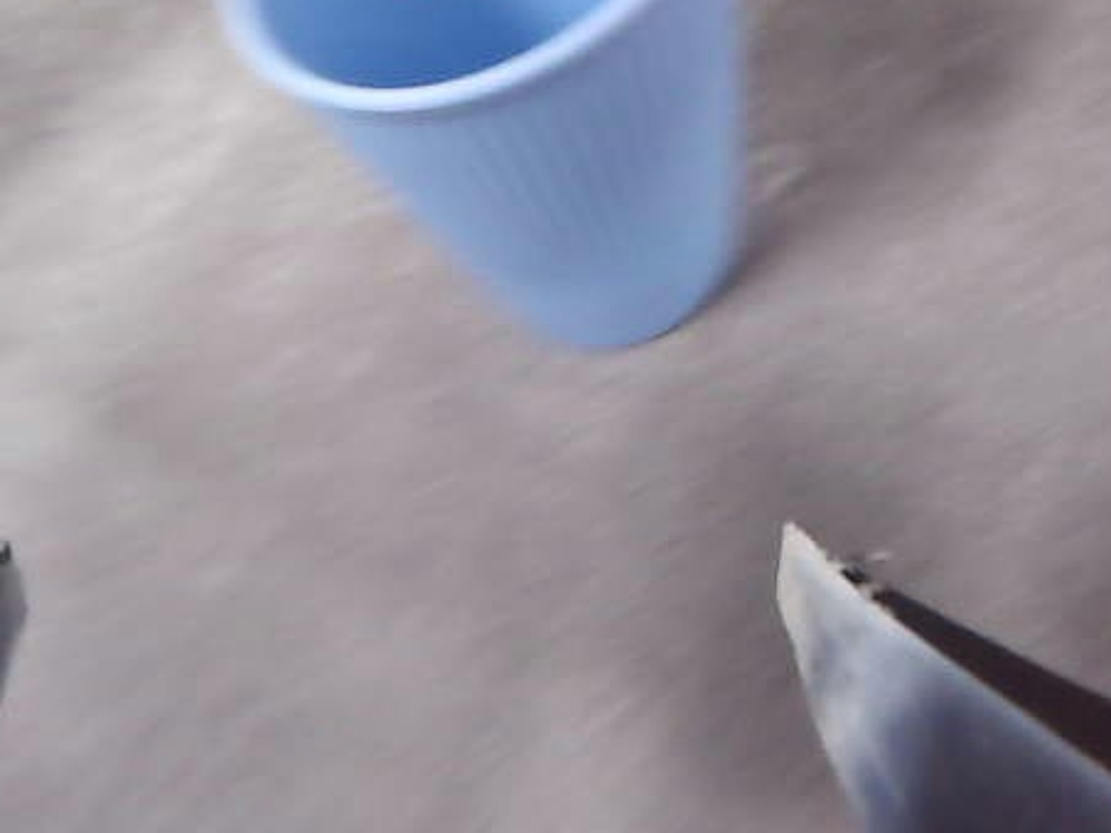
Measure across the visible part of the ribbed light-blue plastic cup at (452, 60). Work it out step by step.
True size ≈ 7.8 cm
Opposite edges: (249, 60), (738, 60)
Size in pixels = 738 - 249 = 489 px
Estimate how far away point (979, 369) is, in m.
0.216
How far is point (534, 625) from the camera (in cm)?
22.6
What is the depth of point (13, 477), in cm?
29.5
